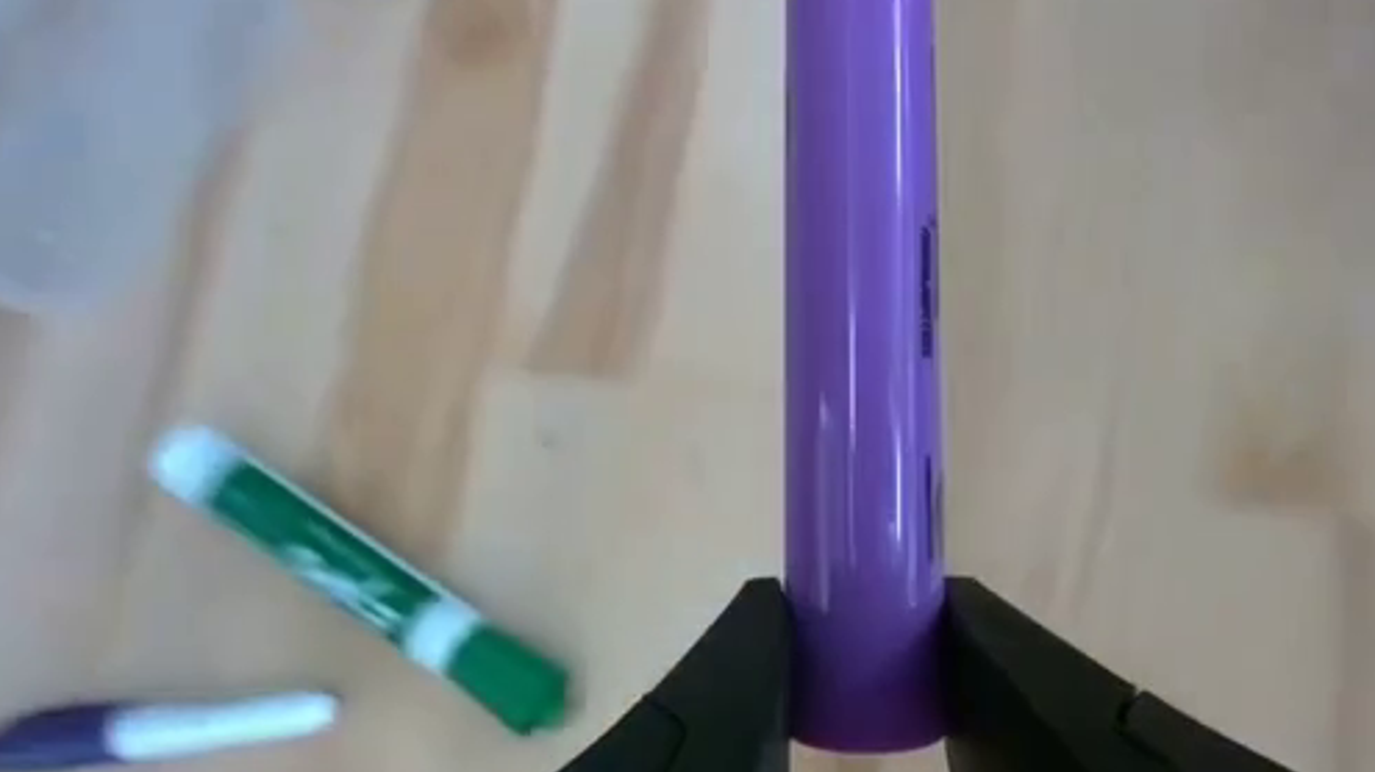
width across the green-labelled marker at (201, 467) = 15 millimetres
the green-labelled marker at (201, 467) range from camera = 220 millimetres
